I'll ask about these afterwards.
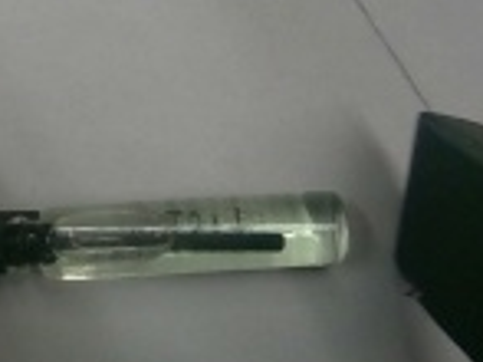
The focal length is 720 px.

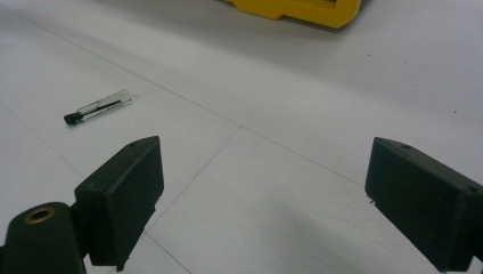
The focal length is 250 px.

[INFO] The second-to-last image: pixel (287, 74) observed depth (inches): 4.6
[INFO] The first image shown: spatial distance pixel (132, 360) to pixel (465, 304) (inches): 1.7
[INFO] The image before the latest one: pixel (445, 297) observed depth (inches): 3.6
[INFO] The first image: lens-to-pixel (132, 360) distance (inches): 4.0
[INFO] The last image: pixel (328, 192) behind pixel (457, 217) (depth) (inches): 3.3
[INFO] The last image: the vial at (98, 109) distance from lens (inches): 7.8
